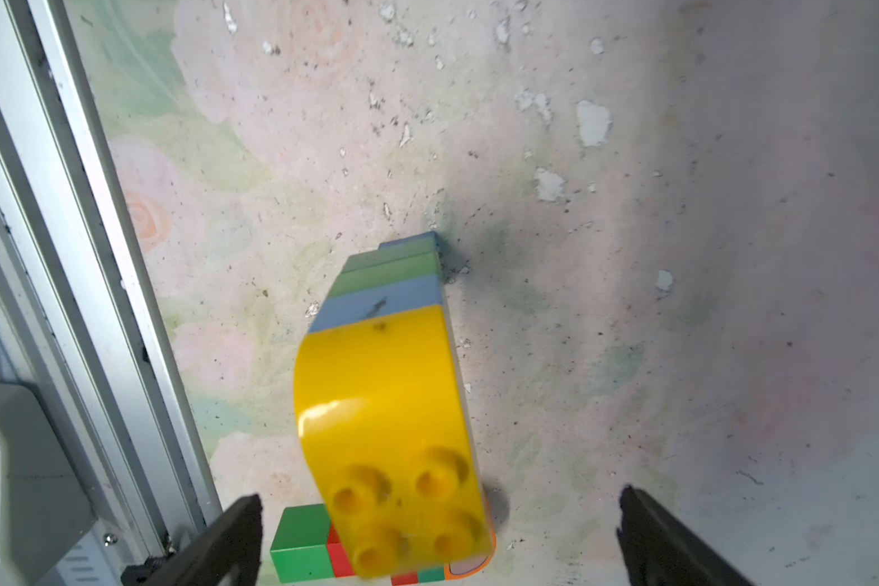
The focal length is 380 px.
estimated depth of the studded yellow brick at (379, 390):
74 millimetres
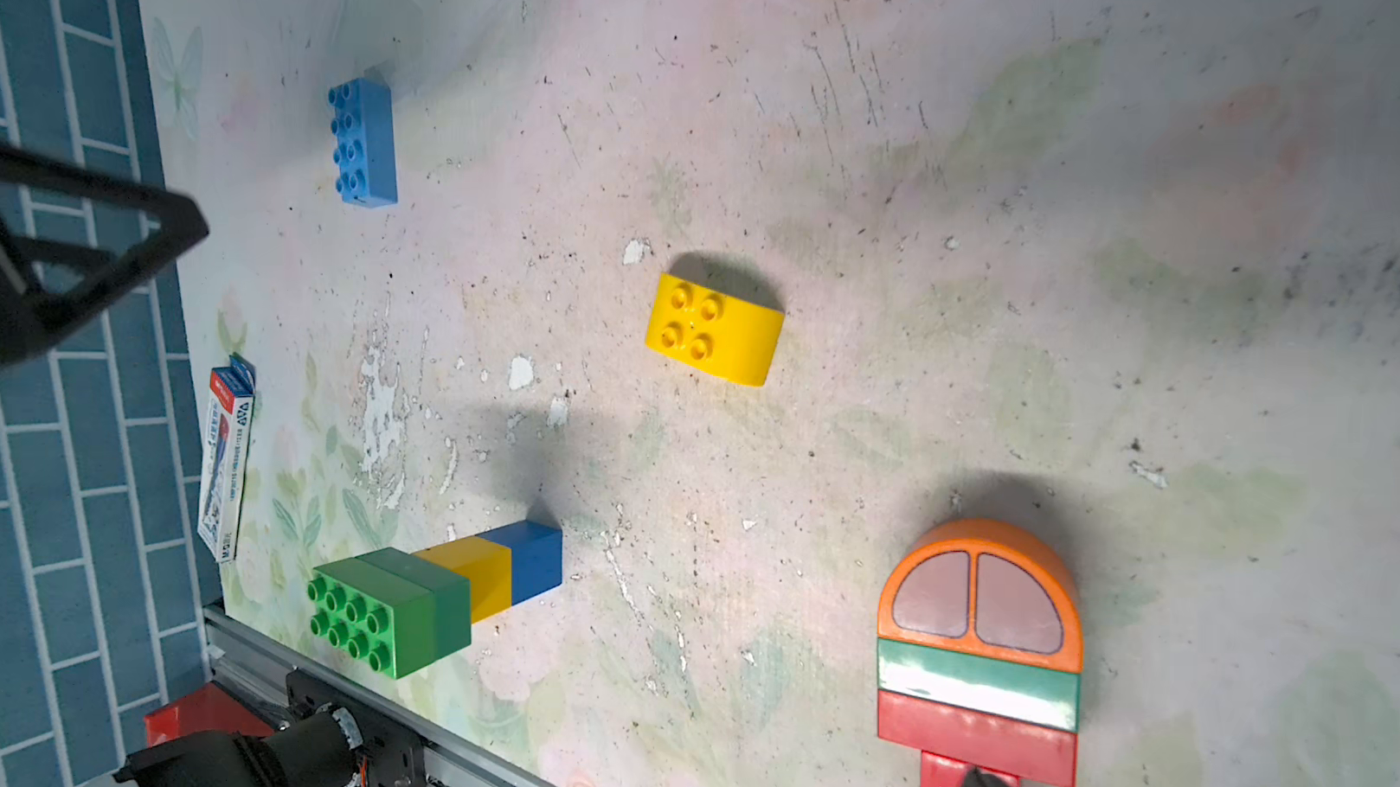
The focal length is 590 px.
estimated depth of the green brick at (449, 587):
264 millimetres
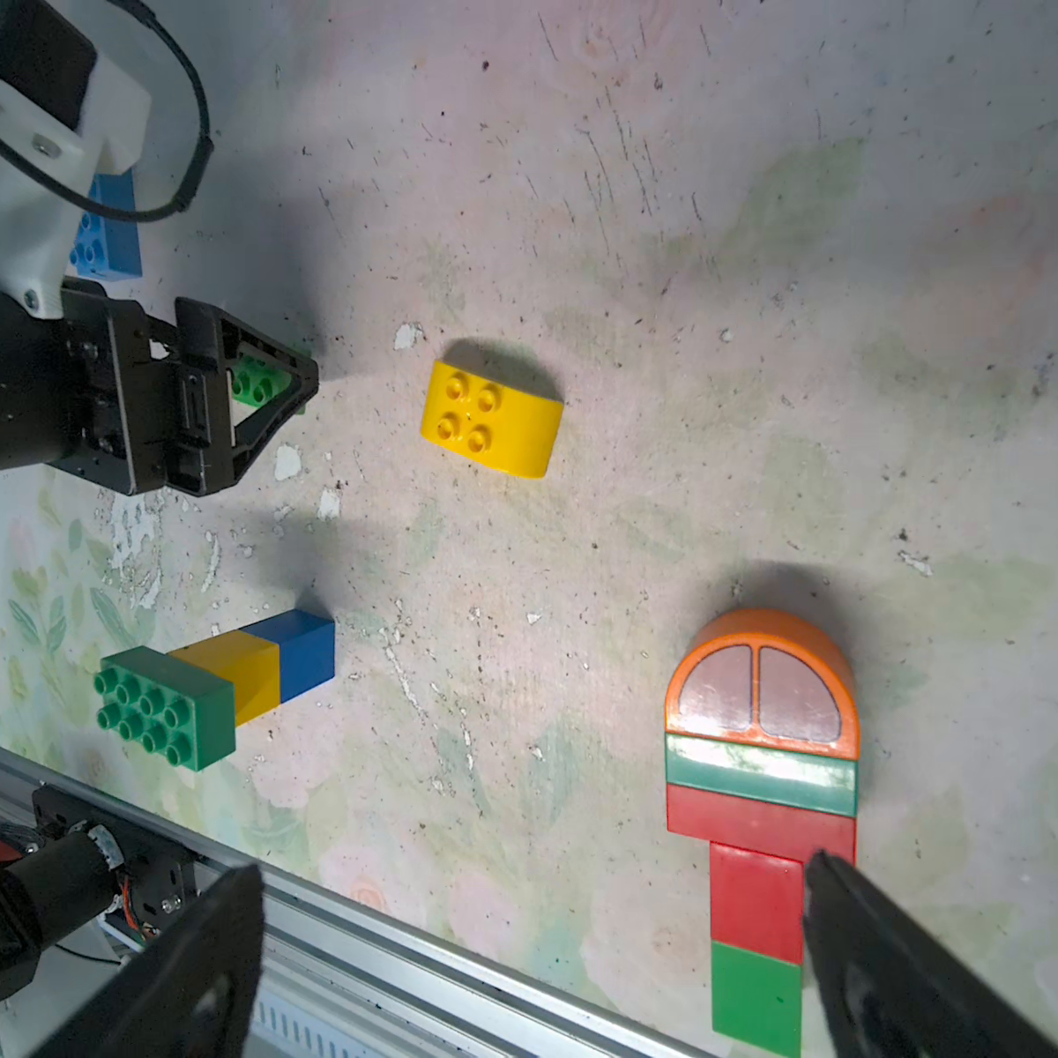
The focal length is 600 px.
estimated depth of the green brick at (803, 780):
198 millimetres
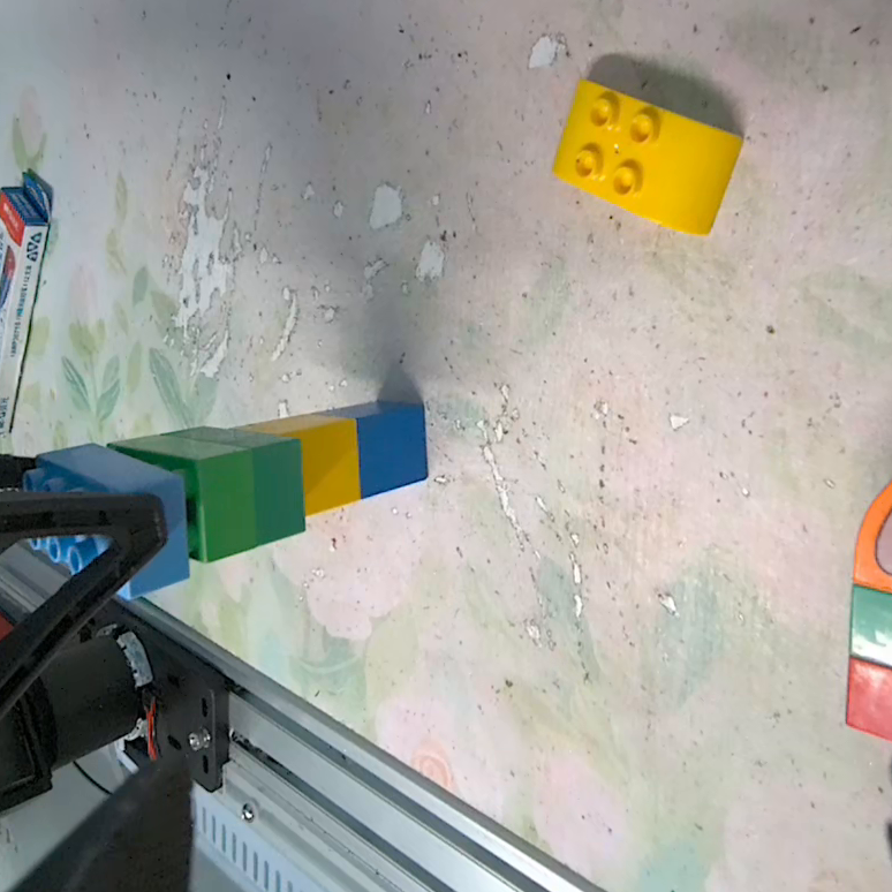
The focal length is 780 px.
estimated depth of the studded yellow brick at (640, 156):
249 millimetres
